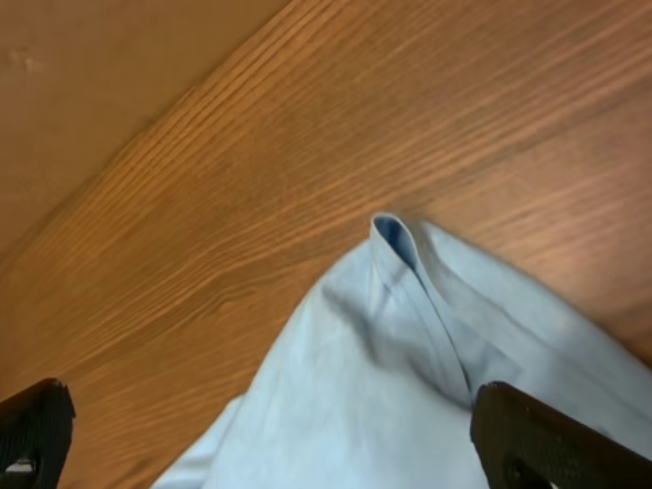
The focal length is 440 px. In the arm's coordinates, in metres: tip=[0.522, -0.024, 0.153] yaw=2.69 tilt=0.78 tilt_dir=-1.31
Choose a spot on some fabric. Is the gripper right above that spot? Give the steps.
Fabric: at (421, 323)
Spot straight below the gripper: (440, 344)
Error right in the picture: about -0.009 m
Error up in the picture: about 0.010 m
Picture right, in the arm's axes = (cos(yaw), sin(yaw)) = (cos(2.69), sin(2.69)) = (-0.900, 0.436)
Picture up, in the arm's axes = (-sin(yaw), cos(yaw)) = (-0.436, -0.900)
Move = error right * picture right + error up * picture up = -0.009 * (-0.900, 0.436) + 0.010 * (-0.436, -0.900) = (0.004, -0.013) m
Target = tip + move = (0.522, -0.024) + (0.004, -0.013) = (0.526, -0.037) m
Length of the move = sqrt(0.004^2 + (-0.013)^2) = 0.014 m
Lined up (within 0.02 m)? 0.014 < 0.02, so yes
